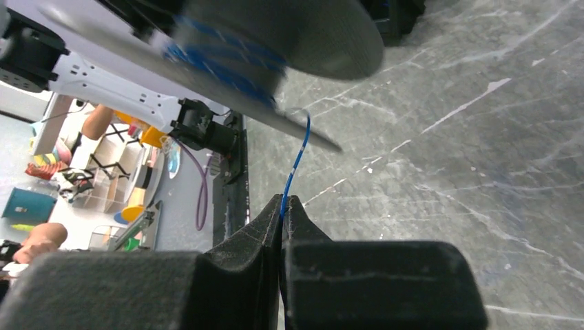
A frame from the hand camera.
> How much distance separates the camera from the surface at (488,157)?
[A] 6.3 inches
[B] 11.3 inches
[B]
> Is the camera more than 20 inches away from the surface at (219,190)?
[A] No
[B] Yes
[B]
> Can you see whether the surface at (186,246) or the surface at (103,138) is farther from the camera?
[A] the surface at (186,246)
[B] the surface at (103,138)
[B]
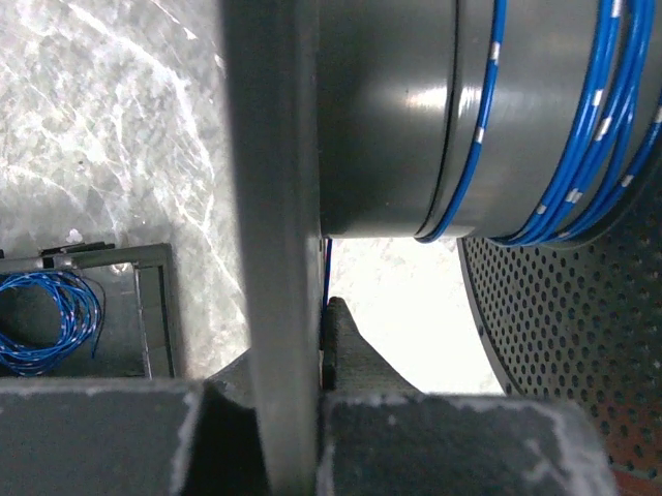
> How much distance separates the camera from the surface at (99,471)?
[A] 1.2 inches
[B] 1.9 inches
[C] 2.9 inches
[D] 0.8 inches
[A]
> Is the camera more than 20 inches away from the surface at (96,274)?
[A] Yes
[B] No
[B]
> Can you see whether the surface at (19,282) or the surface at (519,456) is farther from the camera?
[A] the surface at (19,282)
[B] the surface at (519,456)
[A]
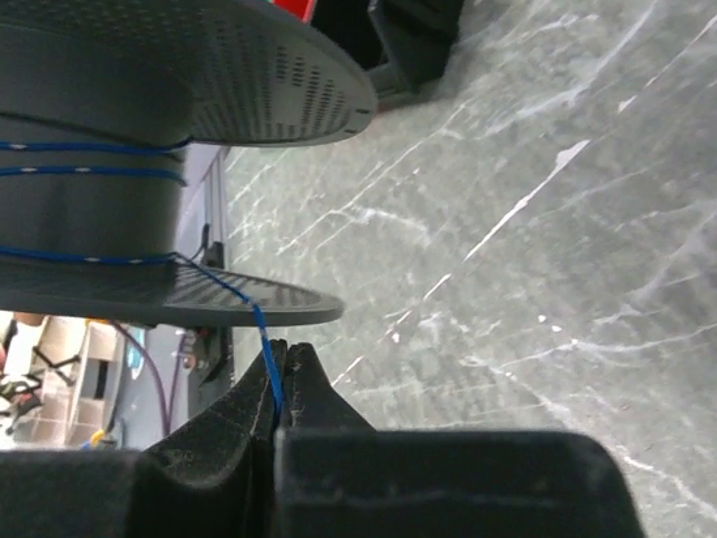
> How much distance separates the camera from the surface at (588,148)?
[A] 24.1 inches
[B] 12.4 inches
[B]
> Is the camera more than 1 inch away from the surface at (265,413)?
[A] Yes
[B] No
[A]
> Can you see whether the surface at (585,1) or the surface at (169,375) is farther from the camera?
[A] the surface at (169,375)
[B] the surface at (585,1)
[A]
